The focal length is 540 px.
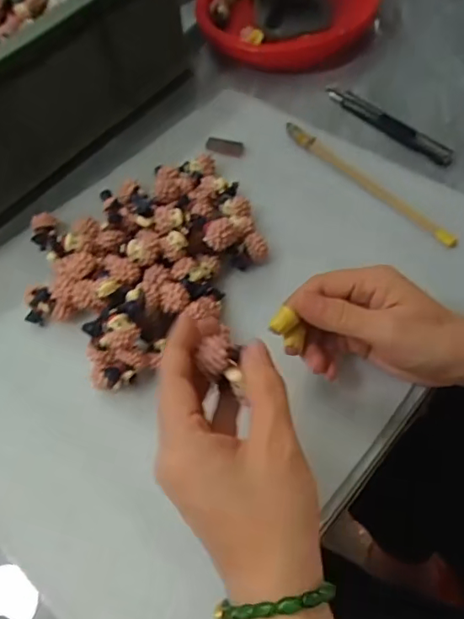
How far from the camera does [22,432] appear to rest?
370 millimetres

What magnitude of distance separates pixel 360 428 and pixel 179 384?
0.493ft

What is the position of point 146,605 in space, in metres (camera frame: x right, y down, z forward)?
(-0.047, 0.165, 0.301)

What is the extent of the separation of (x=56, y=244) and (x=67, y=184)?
0.362 ft

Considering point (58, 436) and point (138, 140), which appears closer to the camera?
point (58, 436)

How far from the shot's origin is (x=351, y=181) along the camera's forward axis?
46.3cm

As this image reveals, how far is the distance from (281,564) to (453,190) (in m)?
0.337

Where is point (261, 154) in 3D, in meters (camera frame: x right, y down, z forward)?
(0.026, -0.135, 0.472)

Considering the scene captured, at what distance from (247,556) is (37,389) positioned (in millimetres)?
225

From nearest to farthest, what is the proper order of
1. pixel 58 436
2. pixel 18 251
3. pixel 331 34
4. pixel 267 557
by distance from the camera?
pixel 267 557, pixel 58 436, pixel 18 251, pixel 331 34

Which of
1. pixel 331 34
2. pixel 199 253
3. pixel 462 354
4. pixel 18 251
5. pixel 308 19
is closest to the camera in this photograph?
pixel 462 354

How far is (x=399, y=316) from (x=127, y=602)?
222mm

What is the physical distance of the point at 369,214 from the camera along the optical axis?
45.0 cm

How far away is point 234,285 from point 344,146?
17.5 cm

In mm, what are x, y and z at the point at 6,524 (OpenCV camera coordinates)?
(-139, 132, 334)

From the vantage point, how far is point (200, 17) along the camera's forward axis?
0.557 meters

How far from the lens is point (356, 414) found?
34.8cm

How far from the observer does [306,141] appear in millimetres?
470

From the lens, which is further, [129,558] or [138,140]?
[138,140]

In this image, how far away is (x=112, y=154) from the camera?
0.532 meters

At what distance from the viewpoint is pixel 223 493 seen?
0.222m

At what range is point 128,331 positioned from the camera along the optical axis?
34.4 cm
